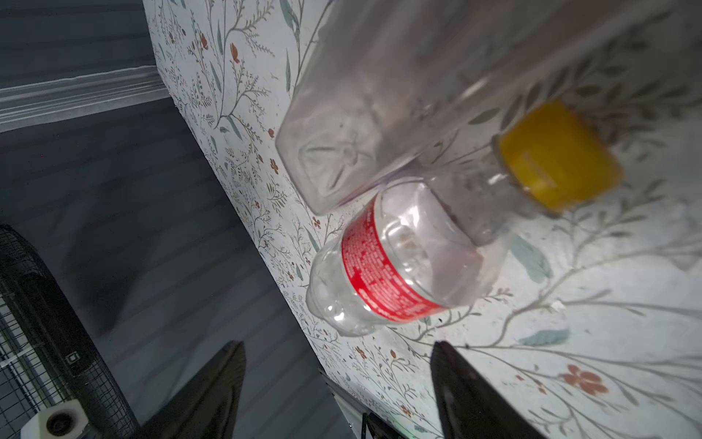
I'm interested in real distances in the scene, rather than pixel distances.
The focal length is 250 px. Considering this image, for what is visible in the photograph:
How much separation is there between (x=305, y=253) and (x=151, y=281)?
371 mm

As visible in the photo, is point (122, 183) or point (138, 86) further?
point (138, 86)

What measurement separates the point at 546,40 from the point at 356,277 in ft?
0.348

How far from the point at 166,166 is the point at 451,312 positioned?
1.978 feet

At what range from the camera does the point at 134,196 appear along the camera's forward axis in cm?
49.7

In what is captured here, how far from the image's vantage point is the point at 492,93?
0.095m

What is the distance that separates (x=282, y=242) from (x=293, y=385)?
0.389 m

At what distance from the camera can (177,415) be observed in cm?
6.1

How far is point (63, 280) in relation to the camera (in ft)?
1.394

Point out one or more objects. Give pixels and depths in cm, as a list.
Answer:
- floral tabletop (569,304): 10.7 cm

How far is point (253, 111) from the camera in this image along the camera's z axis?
25.6cm

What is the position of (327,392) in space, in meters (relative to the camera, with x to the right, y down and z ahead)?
(-0.028, 0.414, 0.609)

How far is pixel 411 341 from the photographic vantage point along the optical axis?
0.218 metres

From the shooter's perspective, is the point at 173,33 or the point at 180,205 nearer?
the point at 173,33

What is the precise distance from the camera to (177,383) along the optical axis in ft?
1.564

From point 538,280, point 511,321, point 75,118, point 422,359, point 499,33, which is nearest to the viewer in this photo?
point 499,33

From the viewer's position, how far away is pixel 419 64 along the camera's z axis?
11.0cm

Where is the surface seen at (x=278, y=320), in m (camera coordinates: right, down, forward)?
(-0.144, 0.237, 0.584)
